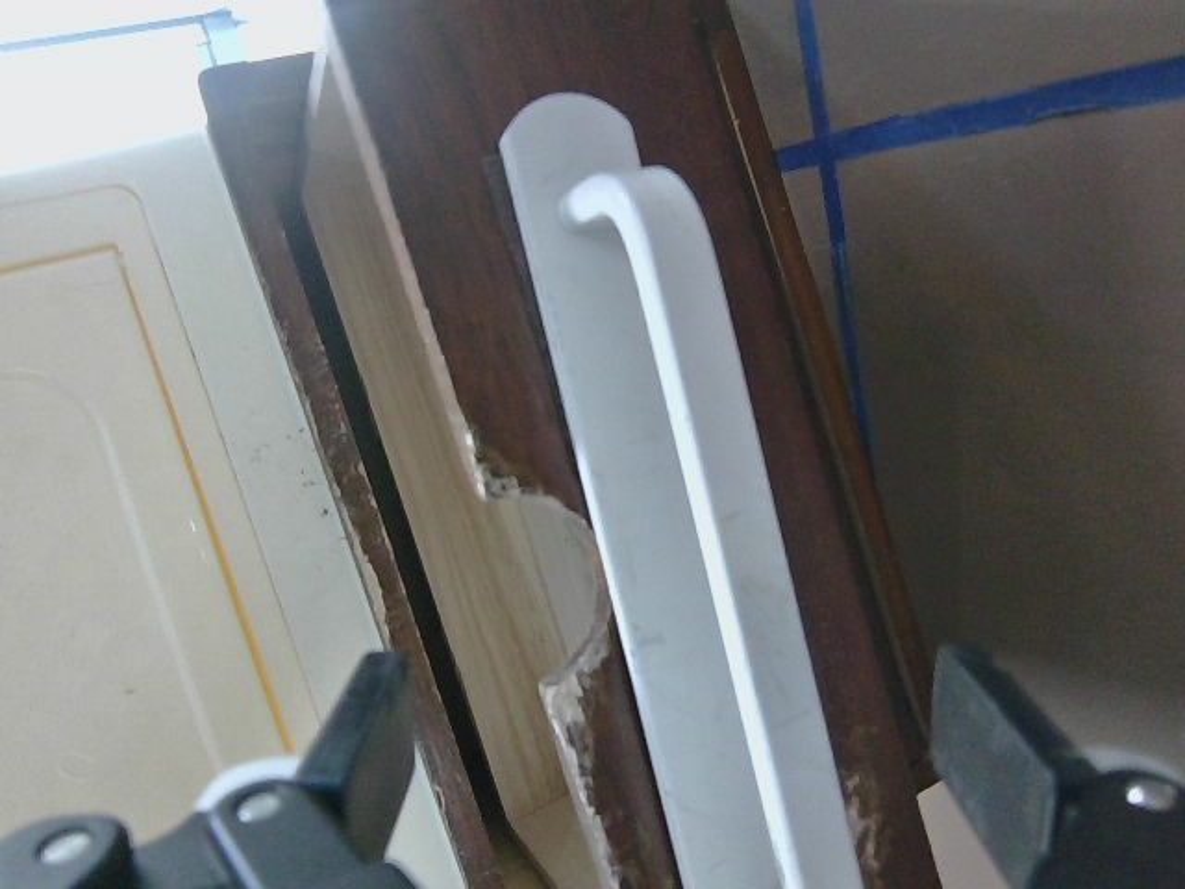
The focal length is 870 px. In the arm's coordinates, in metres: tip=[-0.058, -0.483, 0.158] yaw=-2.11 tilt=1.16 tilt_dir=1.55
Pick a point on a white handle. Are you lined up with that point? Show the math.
White handle: pixel (697, 652)
Going straight down, the gripper lands: right of the picture
Offset right in the picture: about -0.007 m
Offset up in the picture: about -0.014 m
Picture right, in the arm's axes = (cos(yaw), sin(yaw)) = (cos(-2.11), sin(-2.11)) = (-0.513, -0.858)
Picture up, in the arm's axes = (-sin(yaw), cos(yaw)) = (0.858, -0.513)
Move = offset right * picture right + offset up * picture up = -0.007 * (-0.513, -0.858) + (-0.014) * (0.858, -0.513) = (-0.008, 0.013) m
Goal = tip + move = (-0.058, -0.483) + (-0.008, 0.013) = (-0.066, -0.470) m
Length of the move = sqrt((-0.008)^2 + 0.013^2) = 0.015 m
Lined up (within 0.02 m)? 0.015 < 0.02, so yes
